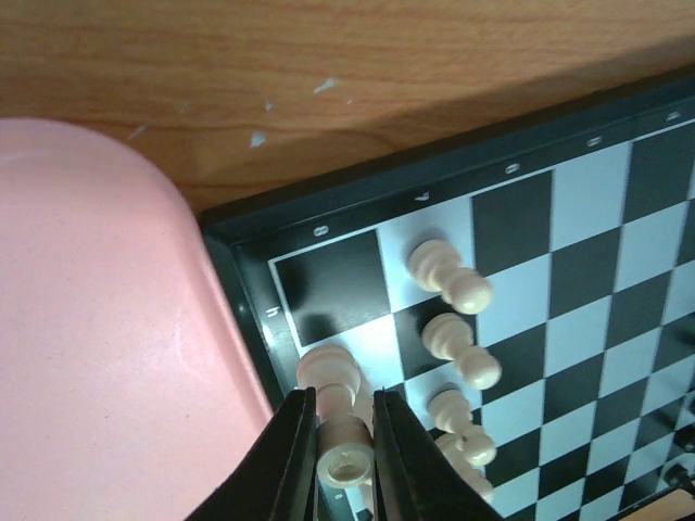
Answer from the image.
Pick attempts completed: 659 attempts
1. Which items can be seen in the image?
A chessboard with pale and dark chess pieces, a smooth pink object, a wooden surface and the dark fingers of a gripper are visible.
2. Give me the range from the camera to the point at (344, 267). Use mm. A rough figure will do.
127
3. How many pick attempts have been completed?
659 attempts.
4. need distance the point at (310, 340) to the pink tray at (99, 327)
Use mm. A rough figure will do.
63
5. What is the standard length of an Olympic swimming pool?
50 metres.
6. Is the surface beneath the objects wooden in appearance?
Yes, it is.
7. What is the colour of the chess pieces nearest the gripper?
Cream or off-white.
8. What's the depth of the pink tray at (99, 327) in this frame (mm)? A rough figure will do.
125
